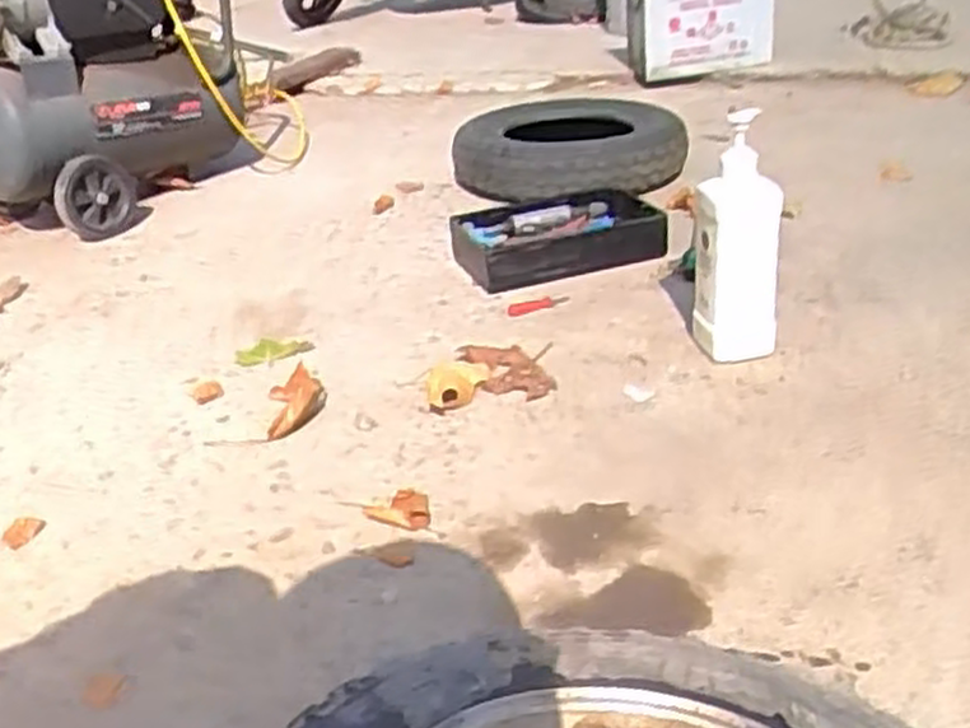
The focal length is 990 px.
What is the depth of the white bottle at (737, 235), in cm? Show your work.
Opposite edges: (740, 109), (736, 363)
Real size ≈ 28.5 cm
Apparent size = √((740 - 736)² + (363 - 109)²) = 254 px
Distance from the camera = focal length · real size / apparent size = 990 · 28.5 / 254 = 111.1 cm
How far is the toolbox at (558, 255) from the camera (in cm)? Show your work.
Opposite edges: (452, 256), (668, 217)
Real size ≈ 32.6 cm
Apparent size = √((668 - 452)² + (256 - 217)²) = 219 px
Distance from the camera = focal length · real size / apparent size = 990 · 32.6 / 219 = 147.4 cm
